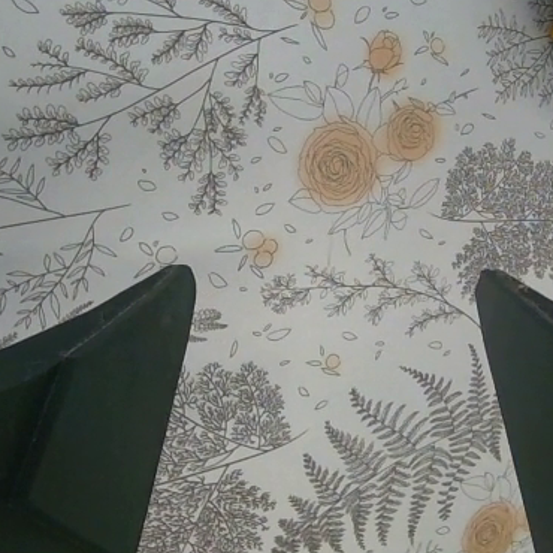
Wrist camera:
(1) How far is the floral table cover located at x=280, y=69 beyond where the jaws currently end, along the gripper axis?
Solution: 0.123 metres
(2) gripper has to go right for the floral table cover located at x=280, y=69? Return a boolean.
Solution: false
